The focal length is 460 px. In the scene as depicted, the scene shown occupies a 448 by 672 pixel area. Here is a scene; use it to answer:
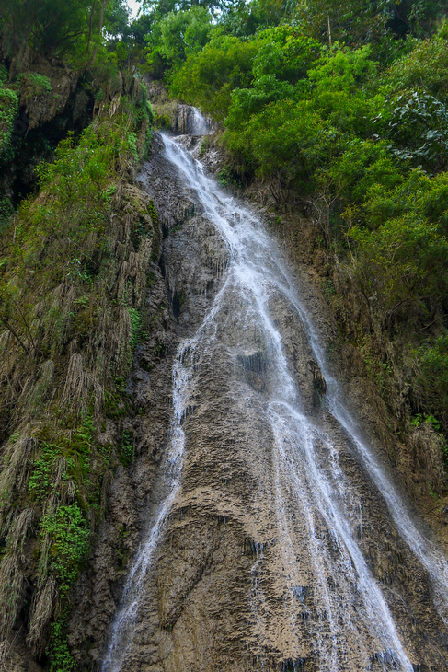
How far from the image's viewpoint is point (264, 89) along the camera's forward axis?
60.7 ft

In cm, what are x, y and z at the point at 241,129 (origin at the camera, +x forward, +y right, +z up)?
(1880, 73, 855)

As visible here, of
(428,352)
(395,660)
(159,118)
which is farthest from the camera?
(159,118)

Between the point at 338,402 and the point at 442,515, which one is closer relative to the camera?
the point at 442,515

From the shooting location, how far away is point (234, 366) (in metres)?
12.0

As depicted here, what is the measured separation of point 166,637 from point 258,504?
8.76 feet

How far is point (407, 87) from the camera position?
17.2 m

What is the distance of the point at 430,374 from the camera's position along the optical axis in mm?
11452

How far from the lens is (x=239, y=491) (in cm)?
943

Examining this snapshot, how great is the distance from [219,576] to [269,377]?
5079mm

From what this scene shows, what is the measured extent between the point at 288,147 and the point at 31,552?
1495 cm

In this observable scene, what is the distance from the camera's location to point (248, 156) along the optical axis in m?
19.7

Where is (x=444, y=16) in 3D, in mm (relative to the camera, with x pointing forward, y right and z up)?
(23514, 11643, 16846)

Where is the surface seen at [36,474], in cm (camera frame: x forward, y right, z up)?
(817, -323, -238)

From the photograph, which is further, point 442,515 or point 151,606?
point 442,515

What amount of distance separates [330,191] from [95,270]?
9.33 meters

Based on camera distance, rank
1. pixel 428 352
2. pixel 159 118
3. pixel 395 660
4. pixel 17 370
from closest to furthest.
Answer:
pixel 395 660
pixel 17 370
pixel 428 352
pixel 159 118

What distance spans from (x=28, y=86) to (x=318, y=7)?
15309mm

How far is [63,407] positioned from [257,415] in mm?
4315

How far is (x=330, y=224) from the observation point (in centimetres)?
1662

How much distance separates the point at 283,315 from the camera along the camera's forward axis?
45.1 ft

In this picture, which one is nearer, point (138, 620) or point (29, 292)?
point (138, 620)

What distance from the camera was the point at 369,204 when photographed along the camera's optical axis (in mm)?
13360
